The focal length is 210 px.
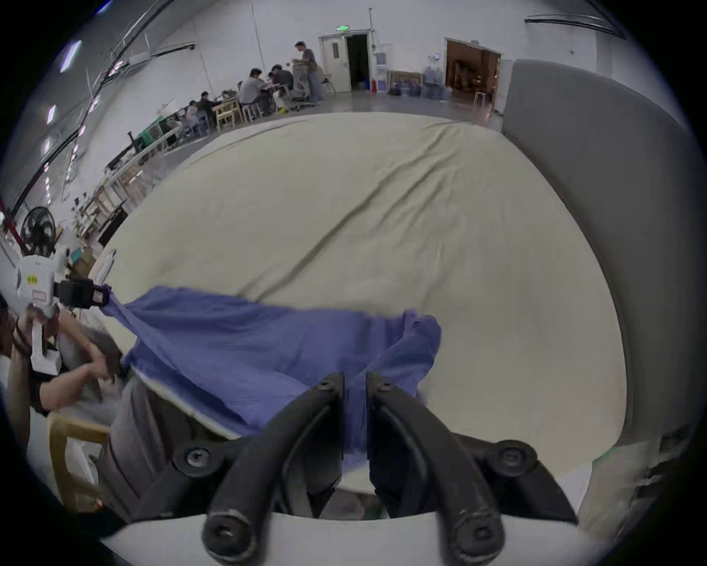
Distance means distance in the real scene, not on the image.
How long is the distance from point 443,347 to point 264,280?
0.294 metres

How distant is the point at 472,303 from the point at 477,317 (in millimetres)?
25

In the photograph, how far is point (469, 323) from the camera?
264 millimetres

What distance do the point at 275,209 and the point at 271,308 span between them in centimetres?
26.3

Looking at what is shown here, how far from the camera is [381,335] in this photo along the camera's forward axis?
0.180 metres

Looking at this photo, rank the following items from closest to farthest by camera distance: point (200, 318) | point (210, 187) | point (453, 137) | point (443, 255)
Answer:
1. point (200, 318)
2. point (443, 255)
3. point (210, 187)
4. point (453, 137)

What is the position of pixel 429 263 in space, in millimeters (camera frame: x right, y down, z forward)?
(125, -33, 326)

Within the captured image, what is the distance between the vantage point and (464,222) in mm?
375

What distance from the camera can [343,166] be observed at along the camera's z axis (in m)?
0.533

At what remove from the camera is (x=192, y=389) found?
0.472ft

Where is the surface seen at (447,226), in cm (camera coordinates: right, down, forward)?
(18.3, -11.0, 37.1)

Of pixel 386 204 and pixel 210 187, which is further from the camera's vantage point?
pixel 210 187

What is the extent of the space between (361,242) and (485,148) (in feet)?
2.444

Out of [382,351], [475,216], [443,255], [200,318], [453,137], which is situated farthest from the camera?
[453,137]

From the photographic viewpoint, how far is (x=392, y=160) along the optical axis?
1.766 ft

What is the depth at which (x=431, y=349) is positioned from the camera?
16.8 cm

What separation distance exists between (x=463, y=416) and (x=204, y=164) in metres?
1.274

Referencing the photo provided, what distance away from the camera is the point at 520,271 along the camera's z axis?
11.88 inches

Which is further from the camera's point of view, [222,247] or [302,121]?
[302,121]

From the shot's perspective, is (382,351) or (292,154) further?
(292,154)

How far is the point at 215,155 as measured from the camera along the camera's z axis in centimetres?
79.9

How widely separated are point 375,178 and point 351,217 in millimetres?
165

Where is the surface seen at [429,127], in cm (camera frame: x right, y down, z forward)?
(34.7, -70.7, 74.0)
